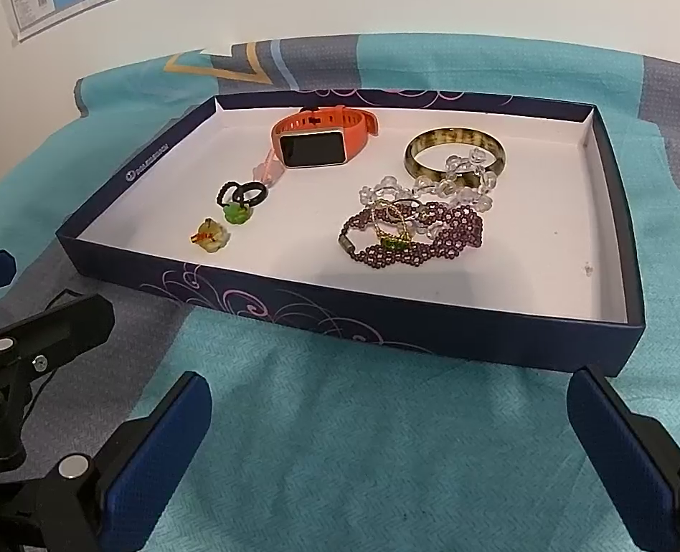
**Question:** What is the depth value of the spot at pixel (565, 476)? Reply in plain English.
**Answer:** From the viewpoint of this photo, the spot at pixel (565, 476) is 0.121 metres away.

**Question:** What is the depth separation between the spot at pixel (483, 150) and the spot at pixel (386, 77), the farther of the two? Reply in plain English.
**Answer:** Along the optical axis, the spot at pixel (386, 77) is offset behind the spot at pixel (483, 150) by 0.097 metres.

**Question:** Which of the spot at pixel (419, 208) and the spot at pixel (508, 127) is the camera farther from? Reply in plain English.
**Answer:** Comparing the spot at pixel (508, 127) and the spot at pixel (419, 208), the more distant object is the spot at pixel (508, 127).

